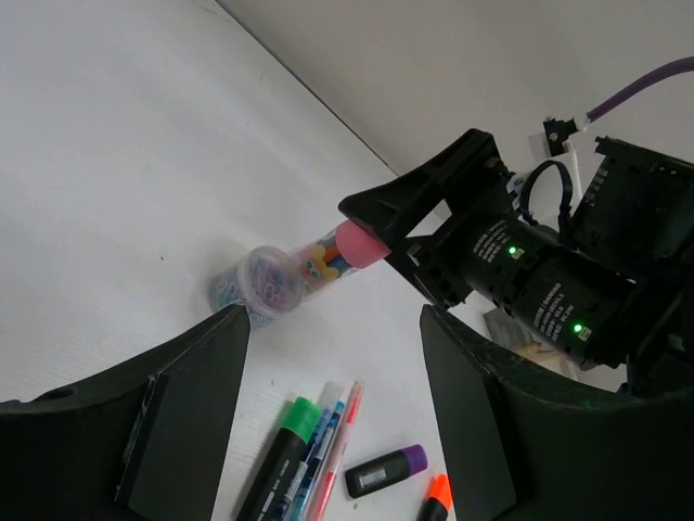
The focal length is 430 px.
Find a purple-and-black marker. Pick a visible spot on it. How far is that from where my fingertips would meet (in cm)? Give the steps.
Where the fingertips would meet: pixel (333, 313), depth ≈ 14.9 cm
Purple-and-black marker: pixel (385, 473), depth ≈ 38.5 cm
Forward = object depth − fingertip depth = 38.5 − 14.9 = 23.6 cm
Right of the fingertips ≈ 3.8 cm
Down from the fingertips ≈ 17.3 cm
Total distance = √(forward² + right² + down²) = √(23.6² + 3.8² + 17.3²) = 29.5 cm
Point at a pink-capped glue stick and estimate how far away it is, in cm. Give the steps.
Location: (345, 252)
Edges: (327, 234), (348, 273)
Span in pixels = √((348 − 327)² + (273 − 234)²) = 44 px
Real span ≈ 3.7 cm
Depth = focal length × real span / span in pixels = 430 × 3.7 / 44 = 36.2 cm
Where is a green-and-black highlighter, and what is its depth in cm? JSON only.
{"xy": [284, 461], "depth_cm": 31.5}
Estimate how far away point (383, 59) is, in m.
0.576
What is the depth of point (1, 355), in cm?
23.3
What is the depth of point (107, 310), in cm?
28.2
